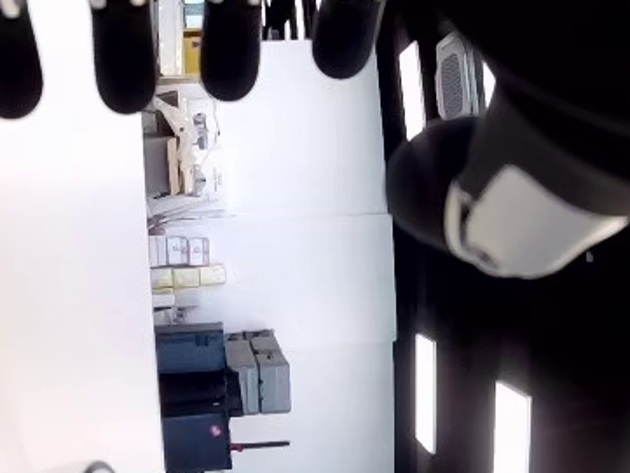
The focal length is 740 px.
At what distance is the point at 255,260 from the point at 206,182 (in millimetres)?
525

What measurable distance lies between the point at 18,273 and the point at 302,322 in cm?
405.5

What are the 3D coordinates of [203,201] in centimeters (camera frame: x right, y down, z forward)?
(-62.4, -19.7, 408.8)

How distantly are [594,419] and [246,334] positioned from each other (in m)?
2.111

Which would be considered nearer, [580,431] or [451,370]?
[580,431]

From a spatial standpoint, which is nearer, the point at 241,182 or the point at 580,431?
the point at 580,431

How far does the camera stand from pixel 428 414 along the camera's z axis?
399.7 cm

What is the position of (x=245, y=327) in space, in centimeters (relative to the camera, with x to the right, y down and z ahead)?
(-39.6, 51.9, 417.0)

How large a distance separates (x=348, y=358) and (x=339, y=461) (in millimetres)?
645

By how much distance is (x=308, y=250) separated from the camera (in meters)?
4.224

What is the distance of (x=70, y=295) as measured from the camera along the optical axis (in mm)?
284

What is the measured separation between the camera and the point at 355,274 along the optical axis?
168.59 inches

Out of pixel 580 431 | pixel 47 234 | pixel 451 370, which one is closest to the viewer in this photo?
pixel 47 234

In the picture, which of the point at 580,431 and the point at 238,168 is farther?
the point at 238,168

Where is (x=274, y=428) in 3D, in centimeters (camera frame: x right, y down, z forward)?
(-22.1, 112.0, 417.8)

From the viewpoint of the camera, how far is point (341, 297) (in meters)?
4.271

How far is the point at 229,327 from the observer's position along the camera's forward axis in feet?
13.628

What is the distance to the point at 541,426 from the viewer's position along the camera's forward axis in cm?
301.4

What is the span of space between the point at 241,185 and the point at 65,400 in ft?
12.780

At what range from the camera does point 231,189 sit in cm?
411.6

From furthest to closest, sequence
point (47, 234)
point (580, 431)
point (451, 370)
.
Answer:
point (451, 370) > point (580, 431) > point (47, 234)

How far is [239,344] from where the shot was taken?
3980 mm

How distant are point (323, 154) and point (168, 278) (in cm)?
113.2
